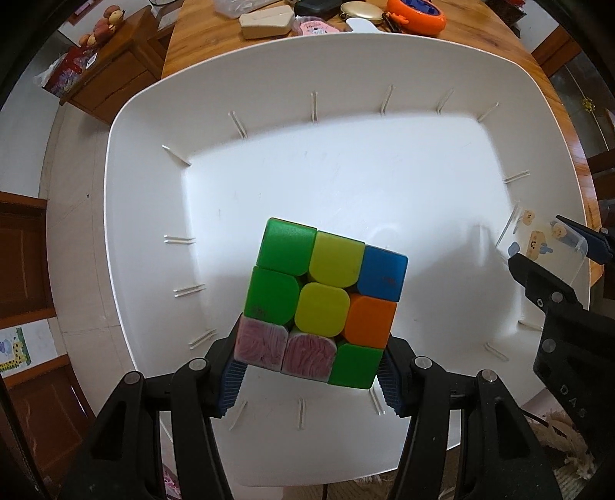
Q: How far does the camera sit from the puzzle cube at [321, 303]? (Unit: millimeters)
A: 80 millimeters
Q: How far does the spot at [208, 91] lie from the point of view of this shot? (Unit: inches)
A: 4.2 inches
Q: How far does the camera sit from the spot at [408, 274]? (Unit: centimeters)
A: 16.7 centimeters
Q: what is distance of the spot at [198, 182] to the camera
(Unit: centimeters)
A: 17.0 centimeters
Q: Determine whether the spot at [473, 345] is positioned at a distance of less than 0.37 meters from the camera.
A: Yes
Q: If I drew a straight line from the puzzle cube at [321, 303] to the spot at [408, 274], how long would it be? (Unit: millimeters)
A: 112 millimeters
